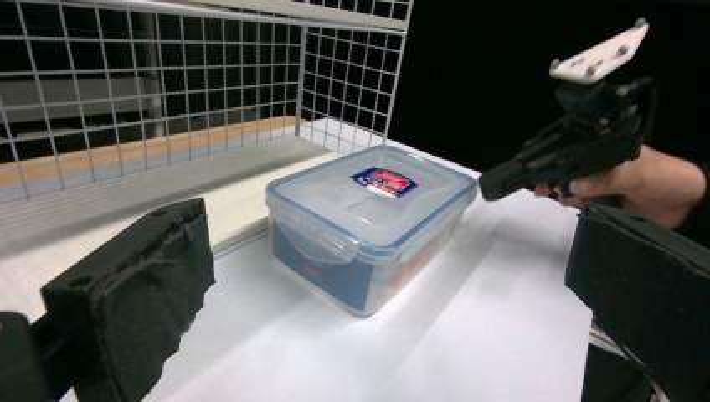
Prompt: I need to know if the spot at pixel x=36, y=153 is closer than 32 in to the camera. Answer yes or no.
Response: yes

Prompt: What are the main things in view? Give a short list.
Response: Plastic container, wire rack, black grippers, a person's hand, white tabletop

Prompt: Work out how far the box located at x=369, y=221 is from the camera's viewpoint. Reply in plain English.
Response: Relative to the camera, the box located at x=369, y=221 sits at a depth of 10.3 in.

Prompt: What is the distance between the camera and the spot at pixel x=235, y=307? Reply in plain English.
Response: The photo places the spot at pixel x=235, y=307 at a depth of 10.3 in.

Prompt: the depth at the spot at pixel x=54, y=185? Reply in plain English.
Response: The spot at pixel x=54, y=185 appears at a camera distance of 13.9 in.

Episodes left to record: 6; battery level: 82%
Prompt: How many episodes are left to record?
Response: 6 episodes

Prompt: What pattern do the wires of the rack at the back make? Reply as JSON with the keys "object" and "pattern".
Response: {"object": "wire rack", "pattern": "grid"}

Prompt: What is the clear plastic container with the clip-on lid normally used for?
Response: Storing food

